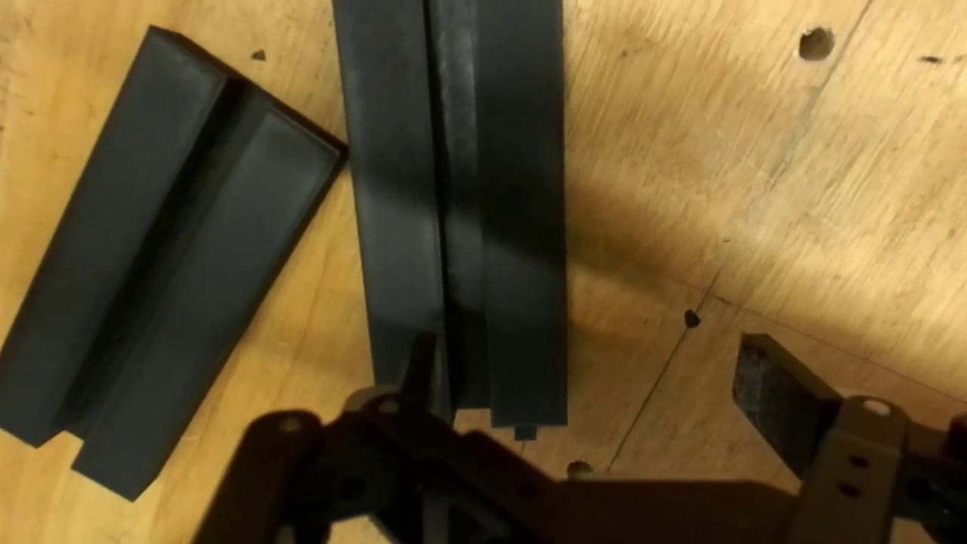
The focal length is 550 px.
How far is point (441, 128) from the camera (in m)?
0.169
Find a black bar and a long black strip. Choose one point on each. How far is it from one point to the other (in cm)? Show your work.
Black bar: at (518, 23), depth ≈ 15.4 cm
Long black strip: at (273, 163), depth ≈ 17.0 cm
Gap in the image plane ≈ 8.2 cm
Depth gap = 17.0 − 15.4 = 1.6 cm
Distance = √(gap in the image plane² + depth gap²) = √(8.2² + 1.6²) = 8.4 cm
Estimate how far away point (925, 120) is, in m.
0.167
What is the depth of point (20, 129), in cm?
18.3
